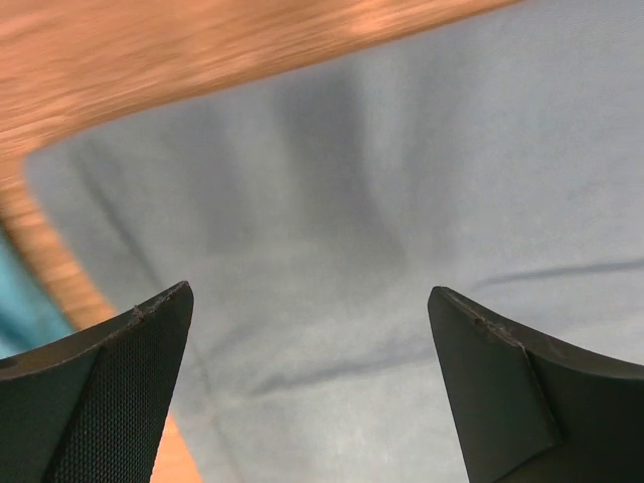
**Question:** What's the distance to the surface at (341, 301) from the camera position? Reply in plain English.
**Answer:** About 192 mm.

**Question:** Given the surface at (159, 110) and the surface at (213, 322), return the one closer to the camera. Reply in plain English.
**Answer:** Pretty sure it's the surface at (159, 110).

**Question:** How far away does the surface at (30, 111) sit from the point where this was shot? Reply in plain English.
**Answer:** Around 164 mm.

